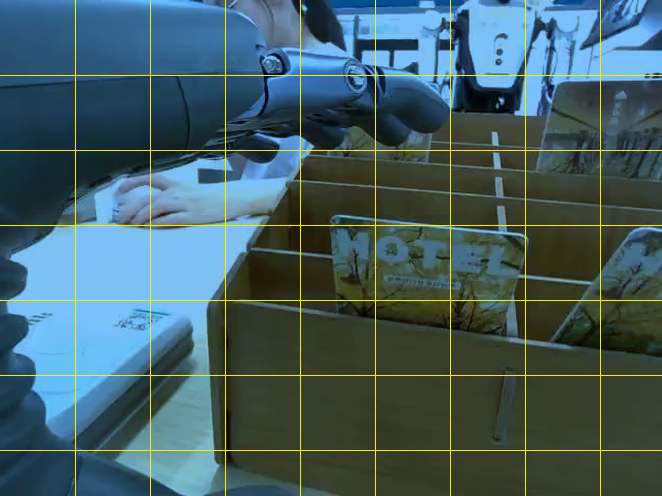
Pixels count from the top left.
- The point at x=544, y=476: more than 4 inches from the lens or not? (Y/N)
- Y
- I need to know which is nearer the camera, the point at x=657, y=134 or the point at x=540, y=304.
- The point at x=540, y=304
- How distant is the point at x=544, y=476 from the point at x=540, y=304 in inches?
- 2.1 inches
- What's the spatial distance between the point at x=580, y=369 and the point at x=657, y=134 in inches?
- 4.6 inches
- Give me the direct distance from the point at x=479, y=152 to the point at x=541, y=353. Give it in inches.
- 4.9 inches
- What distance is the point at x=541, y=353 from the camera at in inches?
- 4.9 inches
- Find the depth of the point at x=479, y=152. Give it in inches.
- 8.7 inches
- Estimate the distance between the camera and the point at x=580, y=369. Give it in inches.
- 4.9 inches
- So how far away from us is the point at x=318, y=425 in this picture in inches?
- 5.9 inches
